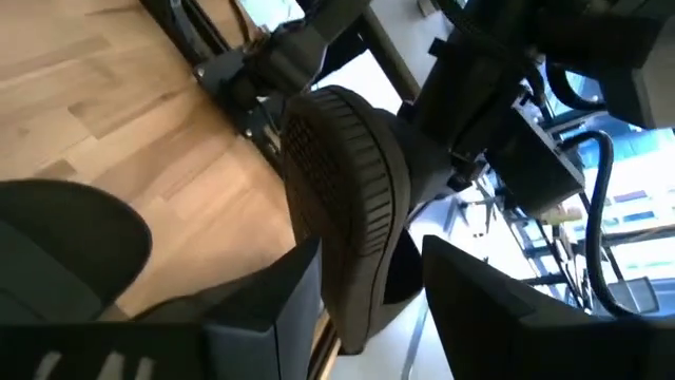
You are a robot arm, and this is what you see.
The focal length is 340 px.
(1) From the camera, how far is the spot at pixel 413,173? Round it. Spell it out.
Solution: Eighteen centimetres
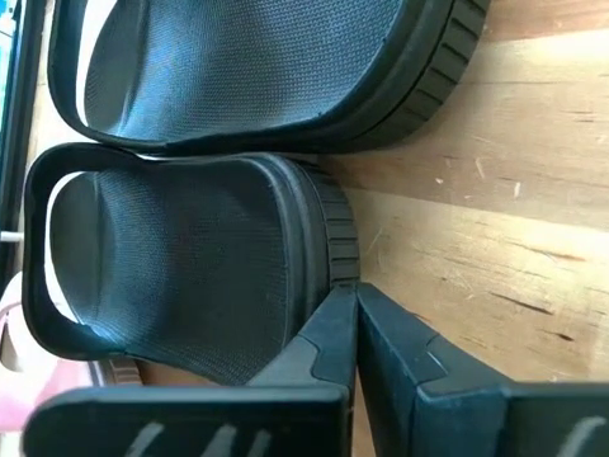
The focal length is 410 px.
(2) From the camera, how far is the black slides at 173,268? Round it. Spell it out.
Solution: Sixteen centimetres
